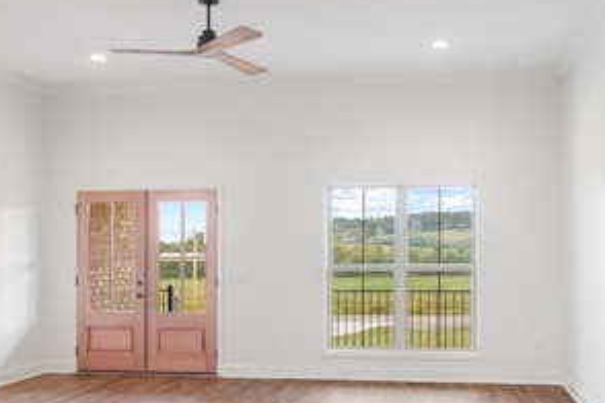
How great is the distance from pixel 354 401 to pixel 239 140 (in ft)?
10.0

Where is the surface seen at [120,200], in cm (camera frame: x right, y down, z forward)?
(-199, -1, 835)

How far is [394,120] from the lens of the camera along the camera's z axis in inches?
316

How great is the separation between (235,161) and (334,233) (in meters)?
1.29

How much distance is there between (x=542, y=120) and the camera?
7810 mm

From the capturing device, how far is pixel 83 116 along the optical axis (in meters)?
8.45

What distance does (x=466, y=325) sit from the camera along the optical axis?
787cm

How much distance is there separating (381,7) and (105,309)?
4.54 meters

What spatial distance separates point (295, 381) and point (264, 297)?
93 centimetres

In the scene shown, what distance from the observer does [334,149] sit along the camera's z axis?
8.08 meters

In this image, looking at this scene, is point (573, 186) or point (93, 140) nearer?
point (573, 186)

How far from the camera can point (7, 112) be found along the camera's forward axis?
7724 millimetres

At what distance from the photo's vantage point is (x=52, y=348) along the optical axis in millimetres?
8292

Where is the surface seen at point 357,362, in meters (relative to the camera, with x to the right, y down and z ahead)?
(0.56, 1.67, 7.90)

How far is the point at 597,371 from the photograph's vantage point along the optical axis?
19.3ft

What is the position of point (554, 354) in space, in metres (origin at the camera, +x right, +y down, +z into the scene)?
(2.47, 1.51, 7.60)

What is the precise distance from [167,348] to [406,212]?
2905 mm

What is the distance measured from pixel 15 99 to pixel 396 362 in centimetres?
475

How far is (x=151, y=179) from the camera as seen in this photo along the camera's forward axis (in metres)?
8.30
